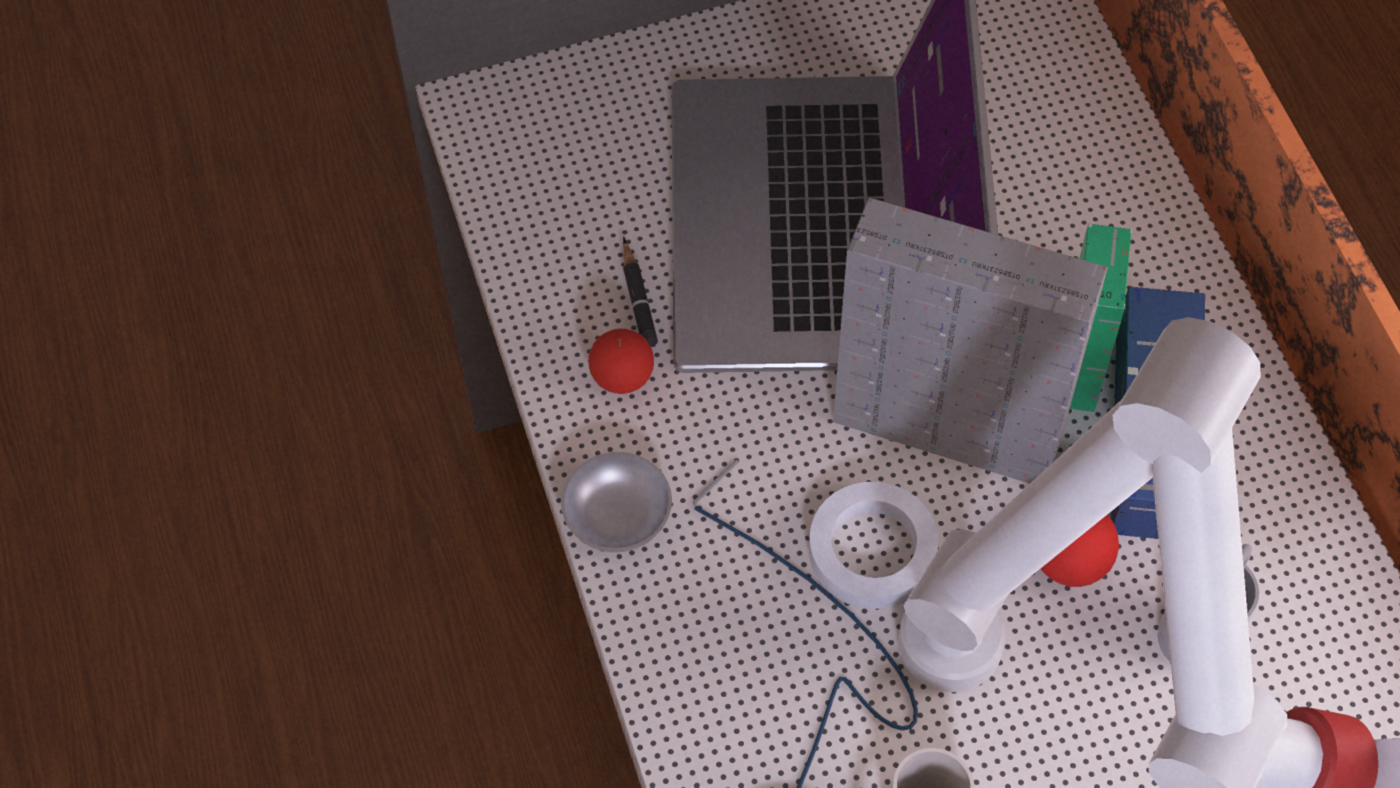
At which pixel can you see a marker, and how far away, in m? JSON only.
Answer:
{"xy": [638, 296], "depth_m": 2.086}

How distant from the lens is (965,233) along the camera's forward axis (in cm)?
179.1

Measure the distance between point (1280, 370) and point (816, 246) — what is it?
0.449 metres

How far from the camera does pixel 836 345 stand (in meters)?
2.061

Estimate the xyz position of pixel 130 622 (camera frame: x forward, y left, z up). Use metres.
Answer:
(2.734, 0.705, -0.283)

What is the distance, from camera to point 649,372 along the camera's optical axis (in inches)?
79.75

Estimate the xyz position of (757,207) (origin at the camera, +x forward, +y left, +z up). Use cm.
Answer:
(214.0, -5.6, 18.1)

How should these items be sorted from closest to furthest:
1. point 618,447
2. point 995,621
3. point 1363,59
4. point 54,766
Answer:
1. point 995,621
2. point 618,447
3. point 54,766
4. point 1363,59

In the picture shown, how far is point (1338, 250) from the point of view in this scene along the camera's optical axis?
196.6 centimetres

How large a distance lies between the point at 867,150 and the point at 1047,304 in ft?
1.514

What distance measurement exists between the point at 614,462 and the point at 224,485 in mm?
992

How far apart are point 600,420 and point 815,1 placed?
0.537 metres

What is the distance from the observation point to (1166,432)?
4.565ft

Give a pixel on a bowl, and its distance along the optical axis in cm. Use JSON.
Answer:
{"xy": [616, 502], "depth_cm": 199.1}

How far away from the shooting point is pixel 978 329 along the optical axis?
1.814 meters

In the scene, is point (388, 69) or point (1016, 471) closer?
point (1016, 471)

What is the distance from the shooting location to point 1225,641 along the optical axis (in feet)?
4.755

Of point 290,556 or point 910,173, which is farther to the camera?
point 290,556

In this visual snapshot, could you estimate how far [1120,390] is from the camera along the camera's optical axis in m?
2.002
